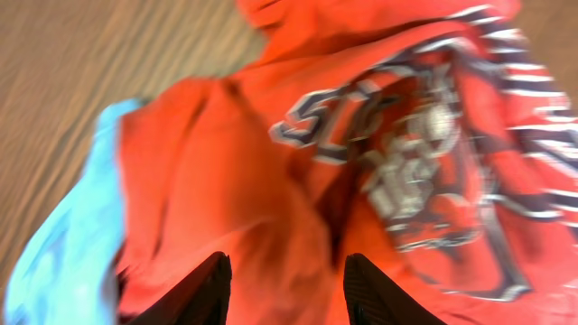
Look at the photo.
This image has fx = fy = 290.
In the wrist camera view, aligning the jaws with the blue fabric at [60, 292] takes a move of 5.0 inches to the left and 2.5 inches down.
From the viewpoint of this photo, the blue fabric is 6.4 inches away.
